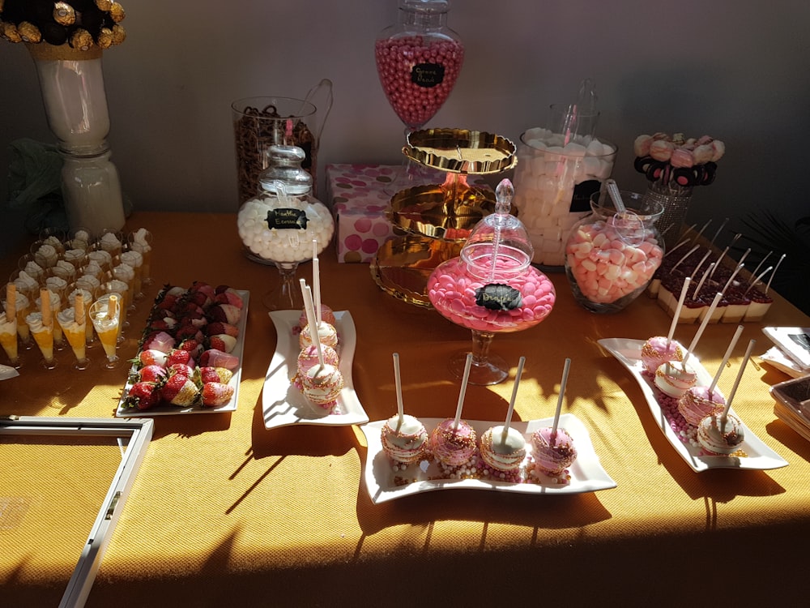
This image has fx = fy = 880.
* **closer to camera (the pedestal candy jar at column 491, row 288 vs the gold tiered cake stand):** The pedestal candy jar.
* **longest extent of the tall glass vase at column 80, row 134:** 1 ft.
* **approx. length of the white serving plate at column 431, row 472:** 1 ft.
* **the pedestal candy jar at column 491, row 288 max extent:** 1 ft.
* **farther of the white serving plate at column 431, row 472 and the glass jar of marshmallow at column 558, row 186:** The glass jar of marshmallow.
